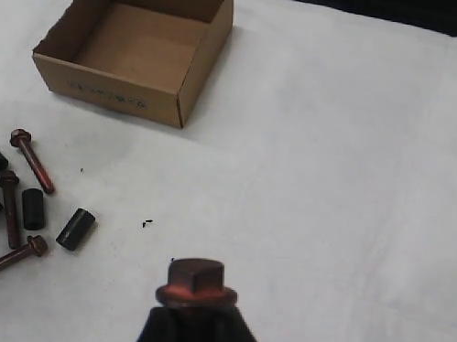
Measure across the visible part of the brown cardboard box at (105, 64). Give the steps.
Real span ≈ 17.2 cm
Endpoints: (35, 64), (214, 64)
Span in pixels = 214 - 35 = 179 px
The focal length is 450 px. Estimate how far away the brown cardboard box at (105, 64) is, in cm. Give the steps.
Distance = focal length × real span / span in pixels = 450 × 17.2 / 179 = 43.2 cm
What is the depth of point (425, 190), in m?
0.380
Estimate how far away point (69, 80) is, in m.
0.428
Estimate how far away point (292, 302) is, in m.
0.347
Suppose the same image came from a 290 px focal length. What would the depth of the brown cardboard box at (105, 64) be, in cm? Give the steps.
Distance = focal length × real span / span in pixels = 290 × 17.2 / 179 = 27.9 cm
